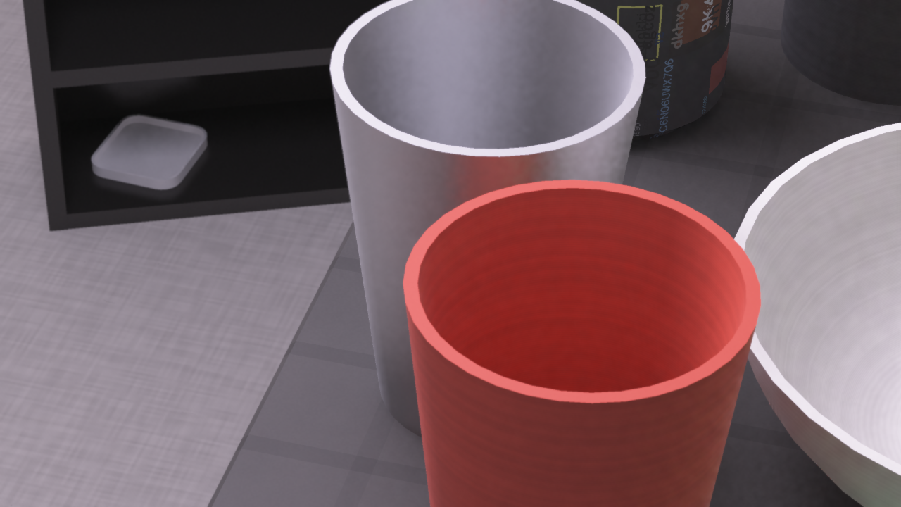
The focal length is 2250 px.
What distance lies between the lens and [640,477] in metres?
0.458

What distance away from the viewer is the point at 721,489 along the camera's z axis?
0.586m

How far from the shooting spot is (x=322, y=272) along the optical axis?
6.770 feet

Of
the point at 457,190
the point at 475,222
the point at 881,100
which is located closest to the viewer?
the point at 475,222

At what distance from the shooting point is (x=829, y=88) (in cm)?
73.6

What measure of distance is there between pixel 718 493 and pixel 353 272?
0.438 ft

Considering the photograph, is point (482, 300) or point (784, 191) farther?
point (784, 191)

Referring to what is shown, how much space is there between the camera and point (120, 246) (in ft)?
6.853

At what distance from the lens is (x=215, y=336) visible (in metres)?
1.988

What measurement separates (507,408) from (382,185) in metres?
0.112

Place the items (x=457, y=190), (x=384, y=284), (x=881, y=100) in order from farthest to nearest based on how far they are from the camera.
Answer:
(x=881, y=100) → (x=384, y=284) → (x=457, y=190)

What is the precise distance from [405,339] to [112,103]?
5.513ft

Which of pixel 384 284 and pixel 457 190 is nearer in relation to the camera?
pixel 457 190

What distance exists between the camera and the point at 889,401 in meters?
0.607

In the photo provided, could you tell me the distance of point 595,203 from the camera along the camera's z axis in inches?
19.63

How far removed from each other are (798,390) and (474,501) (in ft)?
0.474

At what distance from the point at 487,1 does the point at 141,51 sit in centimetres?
147.9

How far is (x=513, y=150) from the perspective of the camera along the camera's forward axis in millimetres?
526

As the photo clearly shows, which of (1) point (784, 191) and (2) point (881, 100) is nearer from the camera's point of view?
(1) point (784, 191)

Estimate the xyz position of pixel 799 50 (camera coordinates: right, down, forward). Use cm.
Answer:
(11.5, -6.7, 74.1)

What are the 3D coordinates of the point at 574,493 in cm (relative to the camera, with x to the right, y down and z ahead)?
(2.5, 4.9, 45.9)

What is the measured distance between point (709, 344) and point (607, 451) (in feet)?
0.177

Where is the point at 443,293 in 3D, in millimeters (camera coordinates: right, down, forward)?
(-2, 9, 491)
